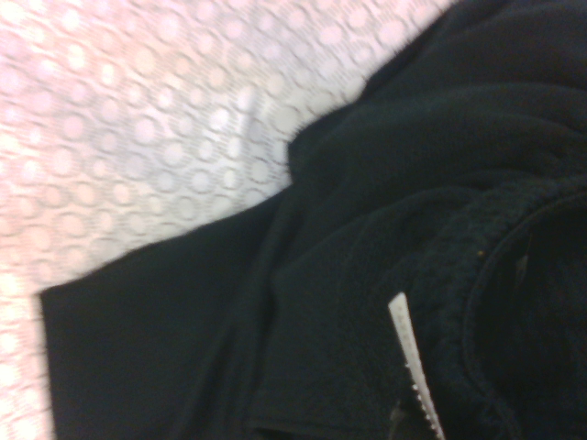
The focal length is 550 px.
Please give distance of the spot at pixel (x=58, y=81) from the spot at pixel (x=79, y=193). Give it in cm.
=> 7.3 cm
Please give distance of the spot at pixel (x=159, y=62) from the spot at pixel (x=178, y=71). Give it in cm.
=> 1.4 cm
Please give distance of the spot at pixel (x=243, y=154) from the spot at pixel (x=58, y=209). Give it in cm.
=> 12.5 cm
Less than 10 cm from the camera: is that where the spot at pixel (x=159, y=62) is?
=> no
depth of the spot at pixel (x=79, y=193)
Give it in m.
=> 0.361 m
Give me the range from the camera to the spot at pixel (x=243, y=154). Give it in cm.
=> 35.2 cm
